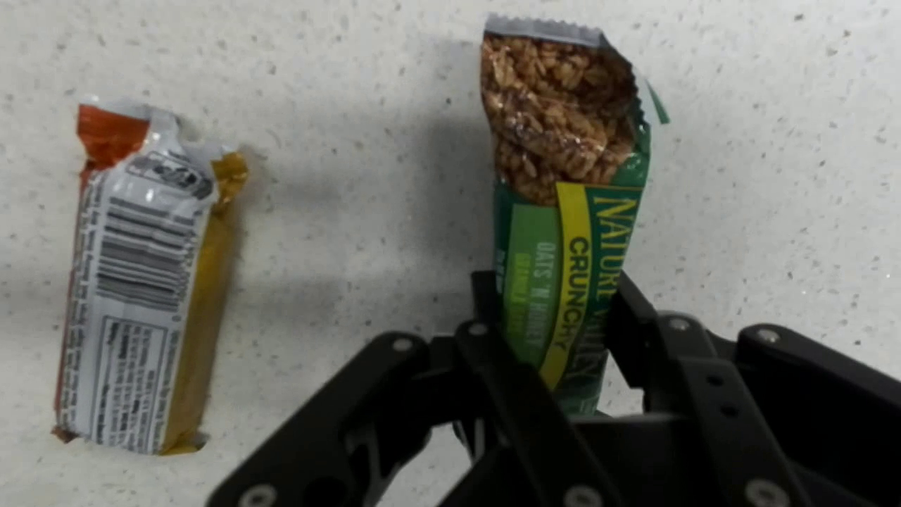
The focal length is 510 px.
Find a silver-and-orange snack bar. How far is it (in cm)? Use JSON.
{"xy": [141, 282], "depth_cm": 15.3}
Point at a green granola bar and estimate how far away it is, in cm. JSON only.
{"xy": [567, 224], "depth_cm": 13.1}
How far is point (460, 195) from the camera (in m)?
0.173
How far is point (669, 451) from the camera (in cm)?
8.6
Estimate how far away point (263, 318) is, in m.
0.187
